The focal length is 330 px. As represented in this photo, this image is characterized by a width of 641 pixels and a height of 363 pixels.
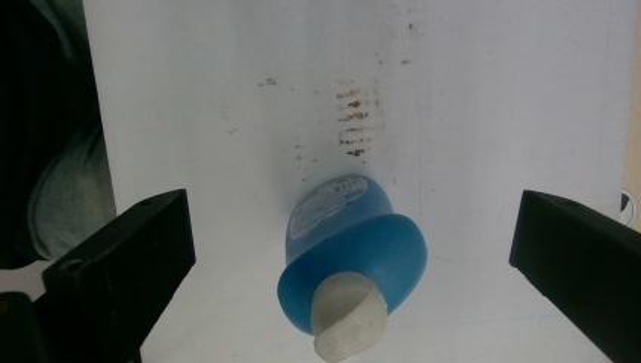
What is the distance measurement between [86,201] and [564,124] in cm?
53.2

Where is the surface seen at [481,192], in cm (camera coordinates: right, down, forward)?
(16.0, 1.2, 32.4)

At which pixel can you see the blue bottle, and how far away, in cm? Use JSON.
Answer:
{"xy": [351, 253], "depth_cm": 16.3}

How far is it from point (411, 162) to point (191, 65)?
0.23m

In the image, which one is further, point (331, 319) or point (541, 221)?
point (331, 319)

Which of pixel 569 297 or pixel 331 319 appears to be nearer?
pixel 569 297

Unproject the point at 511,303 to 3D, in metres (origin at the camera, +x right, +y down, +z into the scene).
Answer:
(0.202, 0.129, 0.344)

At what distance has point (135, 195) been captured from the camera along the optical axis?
0.32 meters

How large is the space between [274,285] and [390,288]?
19.8 cm

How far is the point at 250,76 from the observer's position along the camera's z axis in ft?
0.99

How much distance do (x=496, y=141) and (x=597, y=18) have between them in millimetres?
140

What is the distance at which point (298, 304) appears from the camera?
6.42 inches

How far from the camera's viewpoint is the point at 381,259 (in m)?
0.16

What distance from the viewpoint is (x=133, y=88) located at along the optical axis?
30.2 centimetres

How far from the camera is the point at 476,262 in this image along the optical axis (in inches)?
13.24

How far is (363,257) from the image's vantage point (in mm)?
162

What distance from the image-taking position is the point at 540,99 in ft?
1.02

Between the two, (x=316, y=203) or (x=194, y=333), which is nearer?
(x=316, y=203)
